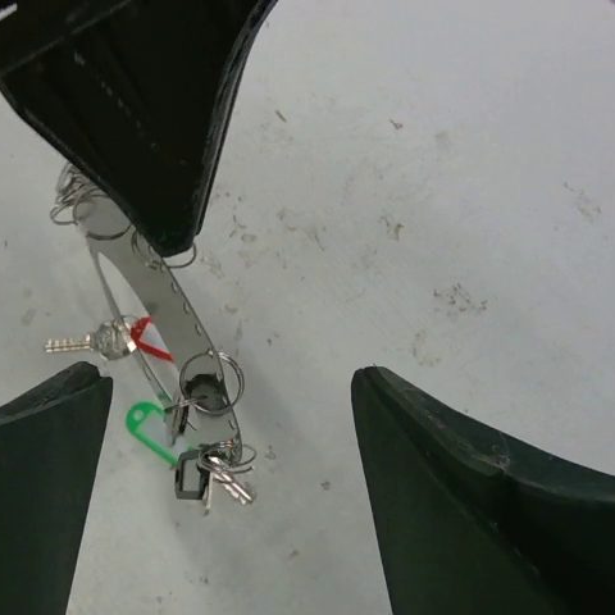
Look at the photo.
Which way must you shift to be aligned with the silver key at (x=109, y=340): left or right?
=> left
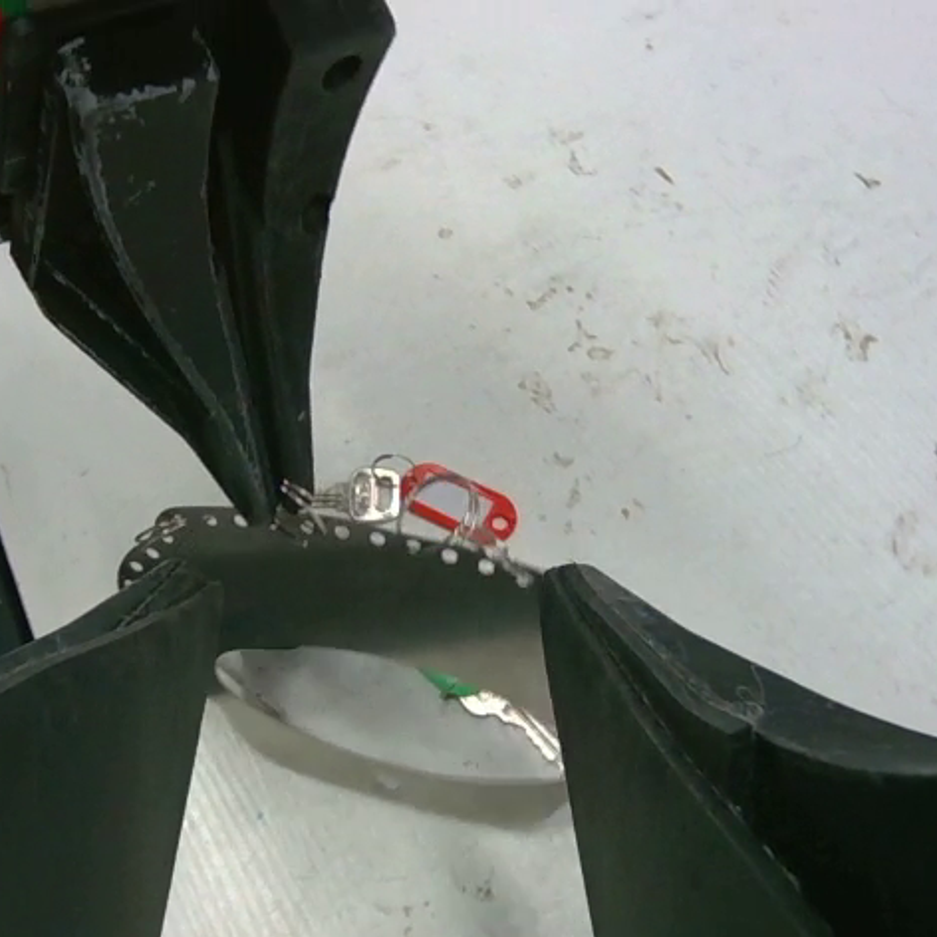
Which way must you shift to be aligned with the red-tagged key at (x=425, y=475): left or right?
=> right
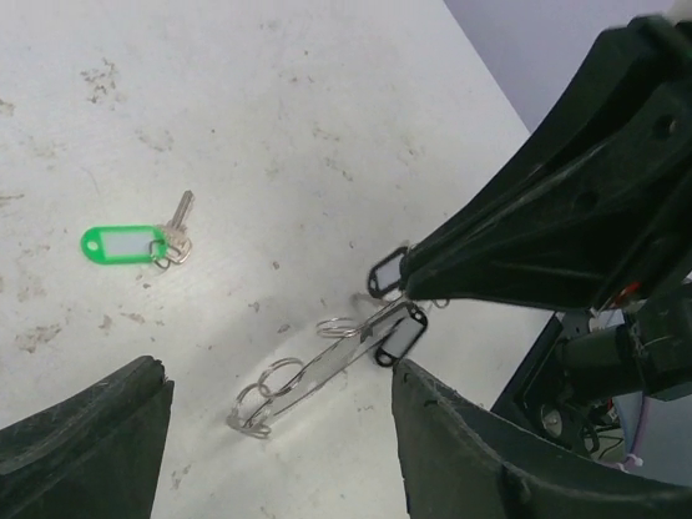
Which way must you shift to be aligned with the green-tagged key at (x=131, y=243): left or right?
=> left
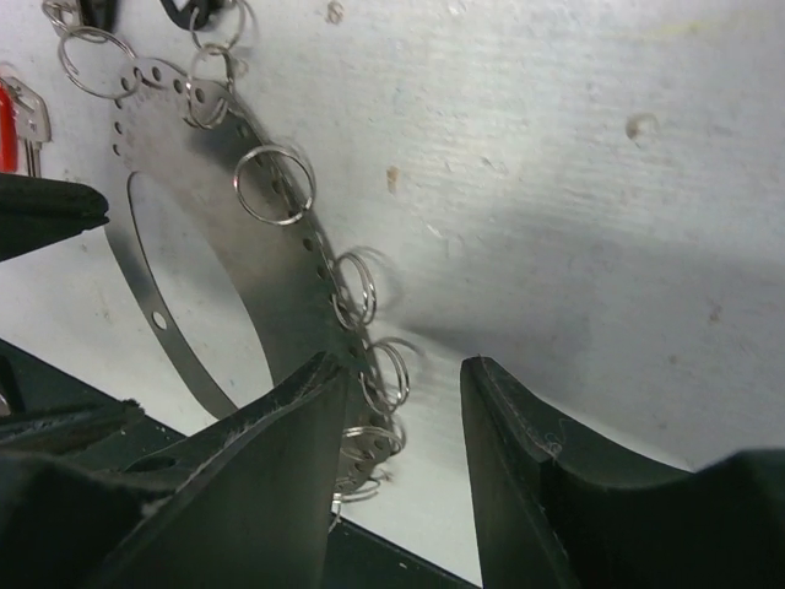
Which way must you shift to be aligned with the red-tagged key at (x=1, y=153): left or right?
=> left
